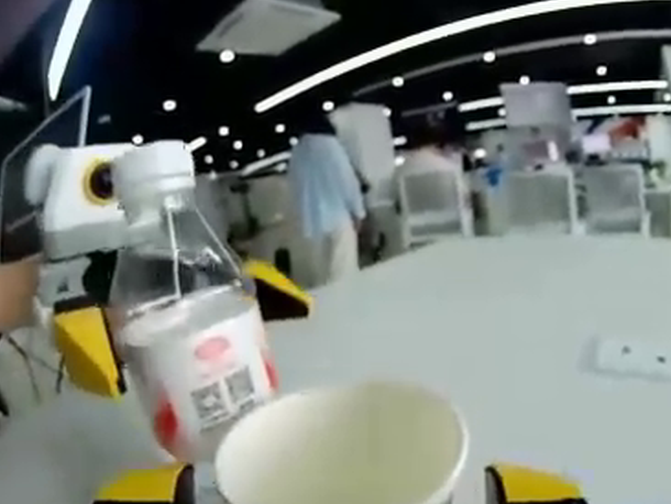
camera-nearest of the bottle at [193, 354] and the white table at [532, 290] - The bottle
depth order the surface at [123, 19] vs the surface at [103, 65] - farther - The surface at [103, 65]
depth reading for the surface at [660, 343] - 9.3 inches
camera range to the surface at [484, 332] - 13.7 inches
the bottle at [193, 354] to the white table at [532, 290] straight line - 17.3 inches
